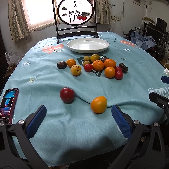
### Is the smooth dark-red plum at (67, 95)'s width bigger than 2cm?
Yes

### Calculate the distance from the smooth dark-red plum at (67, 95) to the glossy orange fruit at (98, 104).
About 7.9cm

